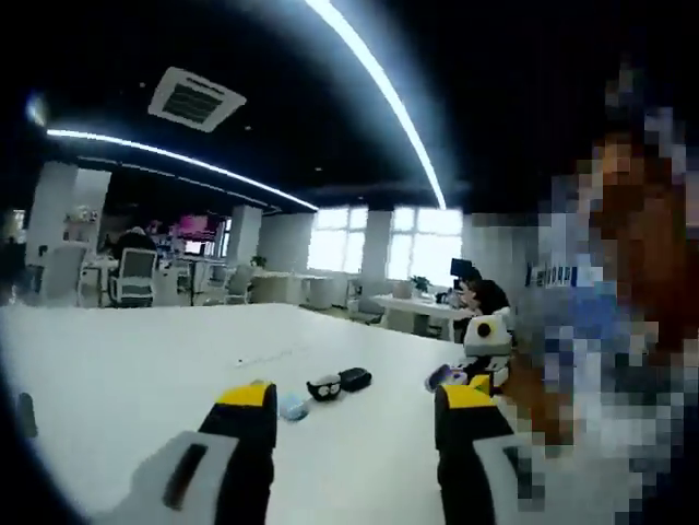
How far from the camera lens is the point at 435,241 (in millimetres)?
4895

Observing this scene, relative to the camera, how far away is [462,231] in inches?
182.14

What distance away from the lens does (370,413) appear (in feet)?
1.200

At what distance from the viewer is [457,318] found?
2110 mm

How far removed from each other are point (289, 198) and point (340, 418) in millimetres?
5609

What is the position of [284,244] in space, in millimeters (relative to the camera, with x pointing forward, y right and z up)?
(6605, -2101, 988)

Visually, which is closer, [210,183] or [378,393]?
[378,393]

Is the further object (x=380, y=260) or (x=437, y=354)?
(x=380, y=260)

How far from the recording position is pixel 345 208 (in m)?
5.931

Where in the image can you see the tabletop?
(120, 372)

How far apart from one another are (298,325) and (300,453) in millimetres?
701

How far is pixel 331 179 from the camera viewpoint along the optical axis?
13.985 feet

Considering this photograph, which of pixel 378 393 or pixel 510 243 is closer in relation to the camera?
pixel 378 393

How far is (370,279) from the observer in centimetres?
548.1

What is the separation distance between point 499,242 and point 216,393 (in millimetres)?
5243

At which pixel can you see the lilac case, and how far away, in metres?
(446, 377), 0.245 metres

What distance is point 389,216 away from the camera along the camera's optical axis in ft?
17.739

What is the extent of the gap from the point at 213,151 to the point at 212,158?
11.12 inches

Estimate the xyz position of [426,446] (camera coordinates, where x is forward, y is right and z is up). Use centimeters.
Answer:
(27.2, 11.0, -25.9)
